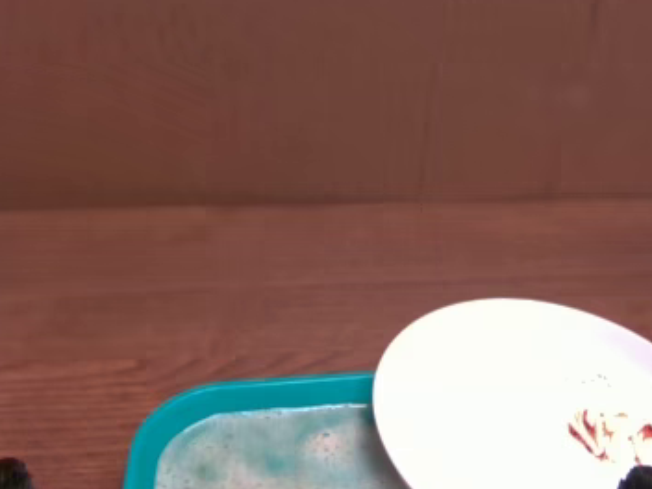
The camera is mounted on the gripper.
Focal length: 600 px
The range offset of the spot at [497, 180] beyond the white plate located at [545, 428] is 0.310 metres.
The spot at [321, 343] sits 0.414 metres from the camera.
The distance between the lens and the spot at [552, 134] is 0.618 metres.
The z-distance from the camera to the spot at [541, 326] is 0.372 metres.
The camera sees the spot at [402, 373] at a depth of 0.334 metres.
